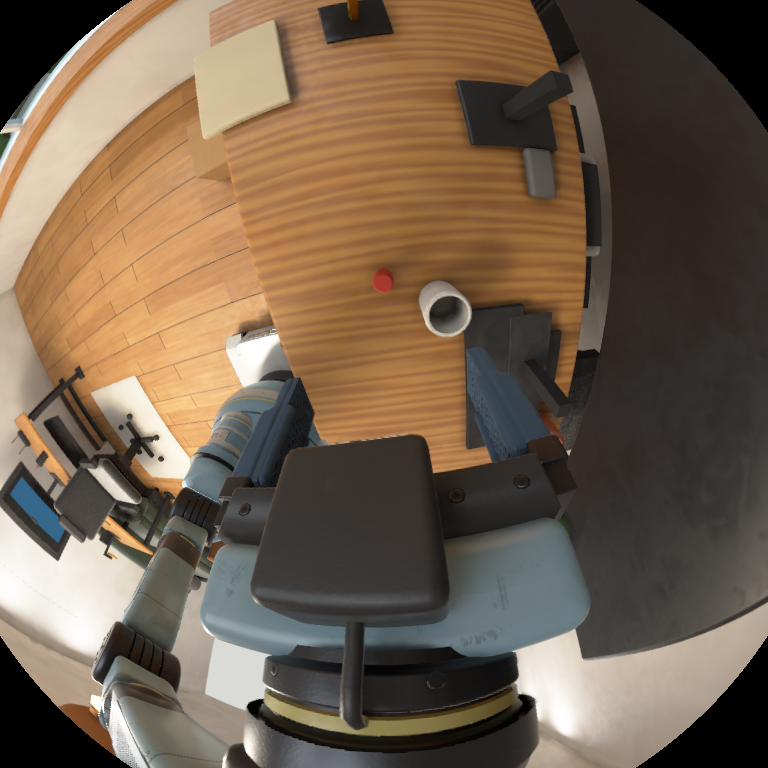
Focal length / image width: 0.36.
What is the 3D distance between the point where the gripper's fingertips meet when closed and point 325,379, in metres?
0.458

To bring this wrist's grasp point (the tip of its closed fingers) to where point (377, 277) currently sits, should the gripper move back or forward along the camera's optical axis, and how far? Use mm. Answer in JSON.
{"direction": "forward", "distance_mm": 270}

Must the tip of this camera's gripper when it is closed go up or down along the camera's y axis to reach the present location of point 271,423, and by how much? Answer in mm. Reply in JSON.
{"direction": "down", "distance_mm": 19}

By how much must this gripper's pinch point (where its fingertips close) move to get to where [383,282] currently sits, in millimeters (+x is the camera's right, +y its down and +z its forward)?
(-2, -166, 275)

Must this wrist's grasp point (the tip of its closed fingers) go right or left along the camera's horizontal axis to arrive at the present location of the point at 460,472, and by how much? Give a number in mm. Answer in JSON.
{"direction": "right", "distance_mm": 20}

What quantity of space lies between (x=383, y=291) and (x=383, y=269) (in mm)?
47

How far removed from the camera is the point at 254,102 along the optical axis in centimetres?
26.0

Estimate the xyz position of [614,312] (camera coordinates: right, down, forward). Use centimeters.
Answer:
(26.5, -8.2, 23.3)

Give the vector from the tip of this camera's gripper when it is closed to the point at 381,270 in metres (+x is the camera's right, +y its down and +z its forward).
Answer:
(-0.005, -0.194, 0.289)

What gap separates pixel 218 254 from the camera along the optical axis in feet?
3.615

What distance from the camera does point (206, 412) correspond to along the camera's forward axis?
1.654m

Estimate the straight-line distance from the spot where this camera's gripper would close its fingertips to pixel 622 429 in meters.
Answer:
0.305

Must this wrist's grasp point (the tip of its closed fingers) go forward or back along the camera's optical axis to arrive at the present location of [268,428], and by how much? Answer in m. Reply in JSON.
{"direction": "back", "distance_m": 0.041}

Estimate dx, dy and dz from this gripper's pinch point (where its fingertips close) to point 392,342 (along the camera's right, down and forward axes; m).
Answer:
(0.016, -0.083, 0.392)

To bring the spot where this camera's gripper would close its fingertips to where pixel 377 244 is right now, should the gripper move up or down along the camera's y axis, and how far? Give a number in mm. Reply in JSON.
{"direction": "up", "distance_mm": 244}

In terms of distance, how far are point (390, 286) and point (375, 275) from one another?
0.104 ft

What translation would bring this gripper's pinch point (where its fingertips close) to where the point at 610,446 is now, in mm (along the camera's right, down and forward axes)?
(294, 82, 111)

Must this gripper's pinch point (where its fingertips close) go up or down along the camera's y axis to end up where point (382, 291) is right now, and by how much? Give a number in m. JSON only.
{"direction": "up", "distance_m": 0.153}

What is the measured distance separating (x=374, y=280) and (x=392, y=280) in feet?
0.097

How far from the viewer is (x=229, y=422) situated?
0.804m
